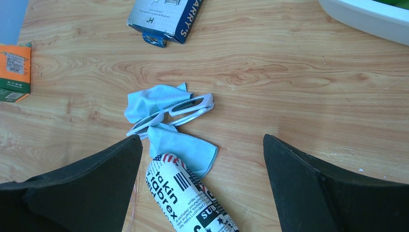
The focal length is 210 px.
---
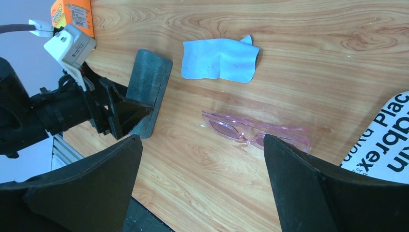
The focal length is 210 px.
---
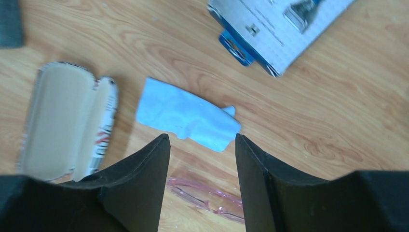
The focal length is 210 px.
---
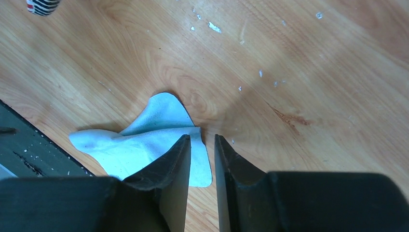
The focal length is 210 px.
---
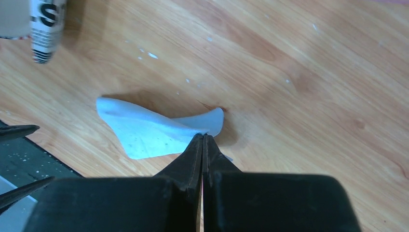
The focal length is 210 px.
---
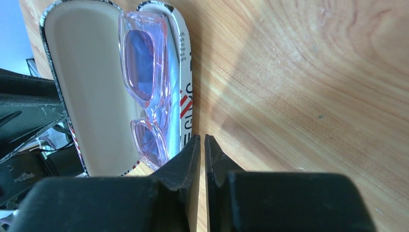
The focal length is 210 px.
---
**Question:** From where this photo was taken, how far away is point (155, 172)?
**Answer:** 8.0 centimeters

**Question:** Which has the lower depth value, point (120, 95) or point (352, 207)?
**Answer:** Point (352, 207)

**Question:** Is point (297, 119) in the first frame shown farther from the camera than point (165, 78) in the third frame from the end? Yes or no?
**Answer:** Yes

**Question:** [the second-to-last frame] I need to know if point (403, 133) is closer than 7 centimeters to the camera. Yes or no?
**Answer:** No

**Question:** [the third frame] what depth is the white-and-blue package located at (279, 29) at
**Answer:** 22.7 centimeters

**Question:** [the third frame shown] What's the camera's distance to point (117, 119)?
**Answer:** 28.4 centimeters

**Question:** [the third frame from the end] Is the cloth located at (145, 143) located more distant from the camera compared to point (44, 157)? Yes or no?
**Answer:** No

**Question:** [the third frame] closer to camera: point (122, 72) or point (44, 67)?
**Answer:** Point (44, 67)

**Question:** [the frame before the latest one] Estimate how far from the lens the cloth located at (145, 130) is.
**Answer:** 21.3 centimeters

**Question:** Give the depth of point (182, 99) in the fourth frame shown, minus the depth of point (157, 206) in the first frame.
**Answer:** -16.5 centimeters

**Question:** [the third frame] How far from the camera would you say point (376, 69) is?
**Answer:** 26.1 centimeters

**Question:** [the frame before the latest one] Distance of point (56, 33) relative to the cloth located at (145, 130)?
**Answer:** 11.1 centimeters

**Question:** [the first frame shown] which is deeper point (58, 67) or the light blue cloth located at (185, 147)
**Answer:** Point (58, 67)

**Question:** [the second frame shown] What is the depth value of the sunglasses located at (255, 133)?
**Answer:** 28.1 centimeters

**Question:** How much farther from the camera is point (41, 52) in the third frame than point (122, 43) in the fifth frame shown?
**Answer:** 8.6 centimeters

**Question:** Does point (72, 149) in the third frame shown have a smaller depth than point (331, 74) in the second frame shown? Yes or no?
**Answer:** No

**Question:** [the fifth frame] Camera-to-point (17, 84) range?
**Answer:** 25.0 centimeters

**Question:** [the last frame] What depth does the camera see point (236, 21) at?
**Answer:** 12.2 centimeters

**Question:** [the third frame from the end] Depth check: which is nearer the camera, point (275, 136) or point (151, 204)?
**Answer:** Point (151, 204)

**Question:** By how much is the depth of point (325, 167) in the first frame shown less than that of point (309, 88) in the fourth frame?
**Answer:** 3.4 centimeters

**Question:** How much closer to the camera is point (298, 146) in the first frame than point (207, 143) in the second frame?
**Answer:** 8.9 centimeters

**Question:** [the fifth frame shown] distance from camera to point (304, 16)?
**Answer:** 13.9 centimeters

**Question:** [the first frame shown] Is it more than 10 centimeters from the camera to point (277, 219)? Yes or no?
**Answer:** Yes

